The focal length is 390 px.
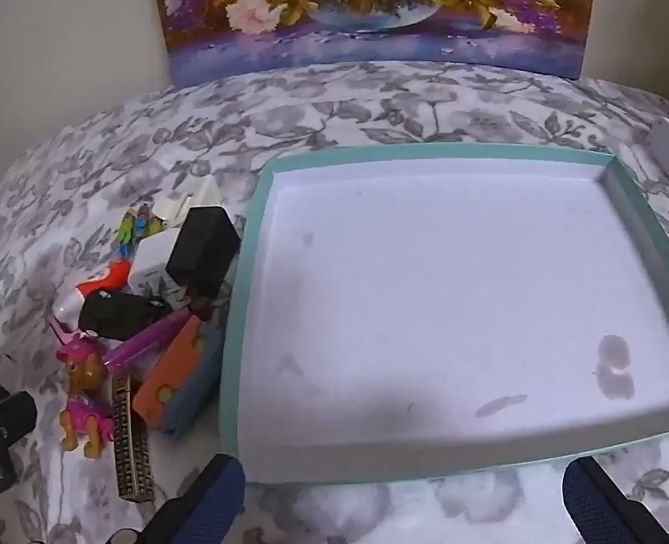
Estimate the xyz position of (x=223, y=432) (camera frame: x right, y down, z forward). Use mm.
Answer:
(-56, 75, 171)

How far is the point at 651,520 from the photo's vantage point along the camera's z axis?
0.049m

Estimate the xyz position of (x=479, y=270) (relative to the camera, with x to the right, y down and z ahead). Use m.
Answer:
(0.092, -0.003, 0.233)

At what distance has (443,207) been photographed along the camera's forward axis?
27.1 cm

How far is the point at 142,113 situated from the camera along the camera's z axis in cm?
50.7

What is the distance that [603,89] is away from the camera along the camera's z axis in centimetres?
39.5

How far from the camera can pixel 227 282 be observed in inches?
10.37

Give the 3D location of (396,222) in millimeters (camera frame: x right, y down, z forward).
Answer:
(43, -35, 268)

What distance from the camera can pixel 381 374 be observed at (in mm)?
202

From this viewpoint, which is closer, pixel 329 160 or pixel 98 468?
pixel 98 468

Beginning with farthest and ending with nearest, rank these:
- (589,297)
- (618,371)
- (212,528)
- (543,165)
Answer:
1. (543,165)
2. (589,297)
3. (618,371)
4. (212,528)

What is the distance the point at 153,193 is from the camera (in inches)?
14.03

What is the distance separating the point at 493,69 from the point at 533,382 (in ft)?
1.394

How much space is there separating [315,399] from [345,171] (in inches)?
6.99

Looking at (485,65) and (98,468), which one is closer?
(98,468)

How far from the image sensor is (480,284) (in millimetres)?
227

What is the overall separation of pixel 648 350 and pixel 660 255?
0.258ft

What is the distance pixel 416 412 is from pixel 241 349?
0.102 meters

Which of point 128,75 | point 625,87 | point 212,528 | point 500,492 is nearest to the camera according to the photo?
point 212,528

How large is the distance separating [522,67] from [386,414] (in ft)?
1.564

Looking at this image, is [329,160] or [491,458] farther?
[329,160]

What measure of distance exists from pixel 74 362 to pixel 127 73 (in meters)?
0.566

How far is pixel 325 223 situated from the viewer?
0.913 feet
